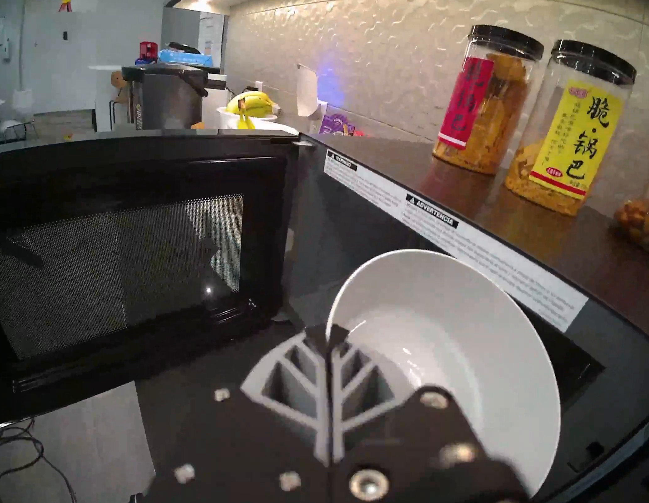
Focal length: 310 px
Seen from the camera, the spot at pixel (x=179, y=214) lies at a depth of 31.4cm.
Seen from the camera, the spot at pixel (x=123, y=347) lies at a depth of 33.8cm.
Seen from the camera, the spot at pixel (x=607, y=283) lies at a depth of 17.0cm.
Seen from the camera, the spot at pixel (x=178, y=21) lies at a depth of 285.0cm.
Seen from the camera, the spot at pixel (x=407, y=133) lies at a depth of 68.3cm.
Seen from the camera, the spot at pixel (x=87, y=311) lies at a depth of 29.5cm.
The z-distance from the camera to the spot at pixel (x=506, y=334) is 16.0cm.
